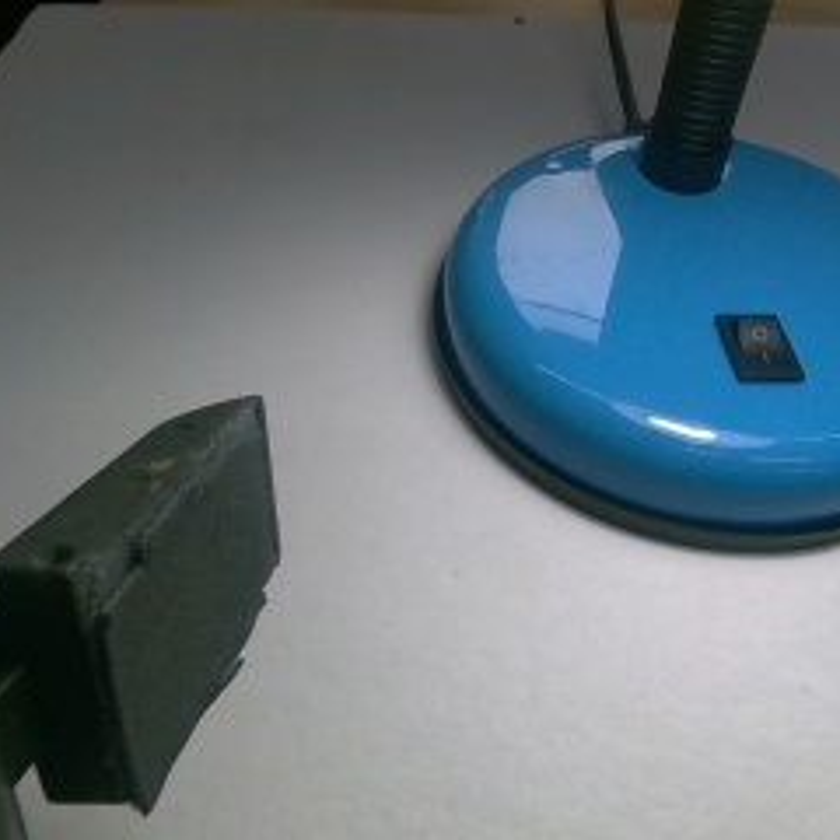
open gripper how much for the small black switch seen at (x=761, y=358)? approx. 15 mm
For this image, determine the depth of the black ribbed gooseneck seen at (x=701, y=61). approx. 189 mm
